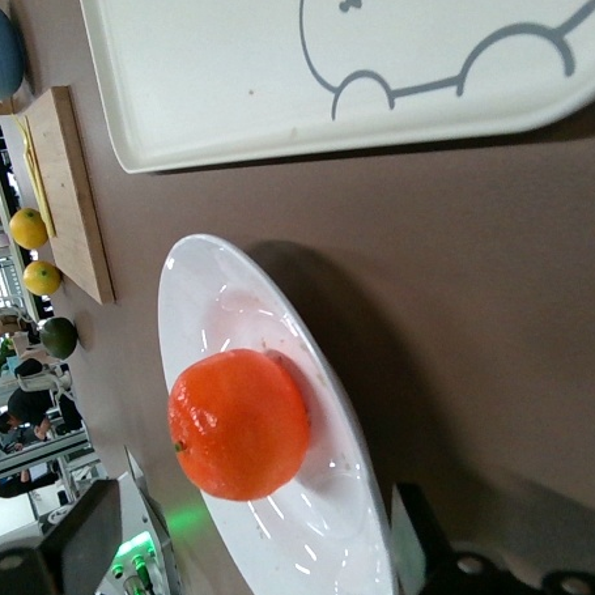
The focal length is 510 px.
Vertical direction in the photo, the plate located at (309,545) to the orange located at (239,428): up.
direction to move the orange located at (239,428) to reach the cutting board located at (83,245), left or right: left
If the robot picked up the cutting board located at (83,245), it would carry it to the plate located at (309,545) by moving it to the right in the frame.
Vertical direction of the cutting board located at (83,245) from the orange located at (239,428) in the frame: up
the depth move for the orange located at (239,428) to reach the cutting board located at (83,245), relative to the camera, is farther
